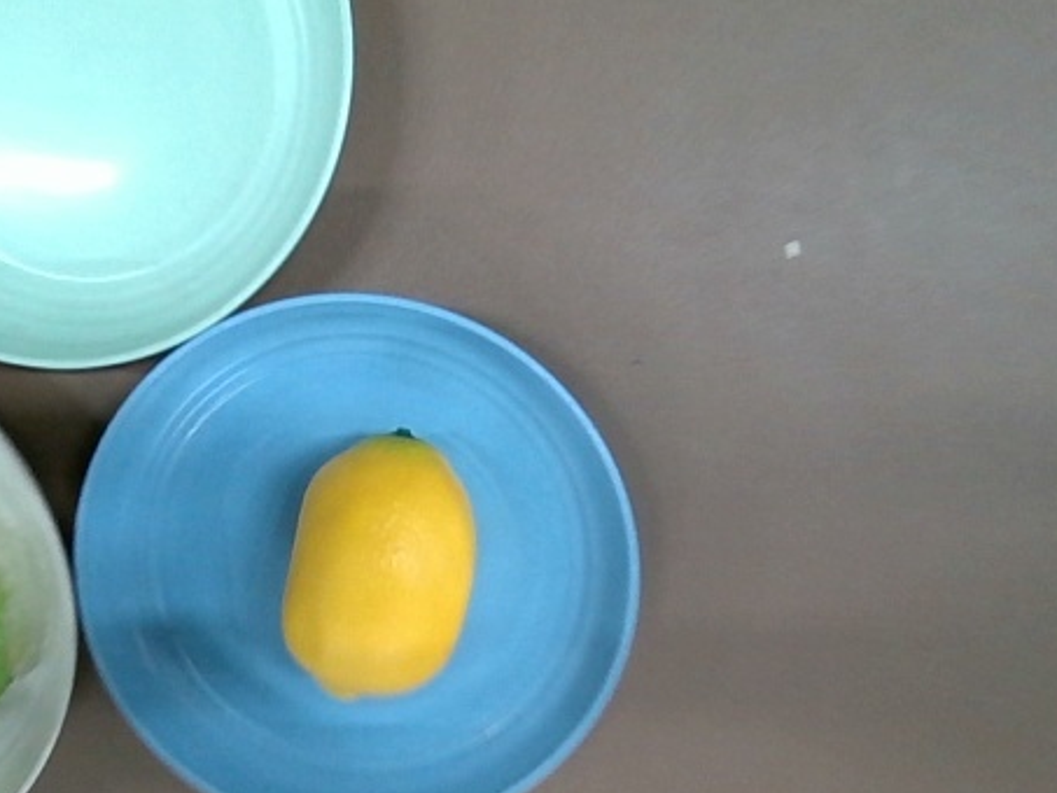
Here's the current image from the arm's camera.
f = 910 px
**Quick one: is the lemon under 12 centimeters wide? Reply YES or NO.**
YES.

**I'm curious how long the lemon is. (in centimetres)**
8.6

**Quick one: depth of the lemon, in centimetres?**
28.0

